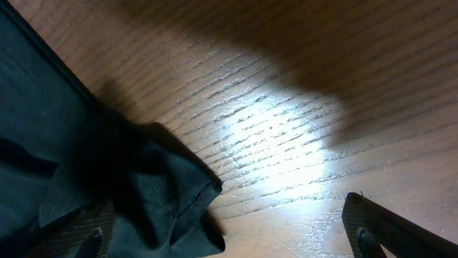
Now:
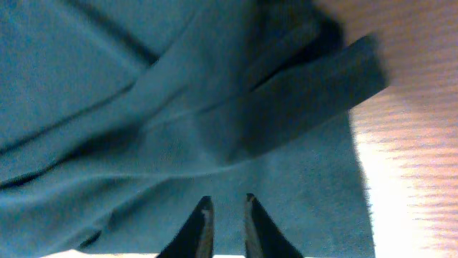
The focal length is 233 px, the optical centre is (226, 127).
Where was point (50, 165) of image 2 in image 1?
out of view
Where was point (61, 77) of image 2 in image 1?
out of view
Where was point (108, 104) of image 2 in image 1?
out of view
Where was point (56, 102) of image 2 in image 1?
out of view
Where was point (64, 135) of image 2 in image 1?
out of view
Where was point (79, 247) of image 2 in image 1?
out of view
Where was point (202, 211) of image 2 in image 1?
on the gripper
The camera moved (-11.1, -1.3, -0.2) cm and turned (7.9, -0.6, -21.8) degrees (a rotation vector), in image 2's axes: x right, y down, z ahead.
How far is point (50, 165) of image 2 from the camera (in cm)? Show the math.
Same point in image 1: out of view, so can't triangulate
Depth by eye ≈ 19.9 cm
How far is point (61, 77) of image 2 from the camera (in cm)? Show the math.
Same point in image 1: out of view, so can't triangulate
Depth by eye ≈ 17.5 cm
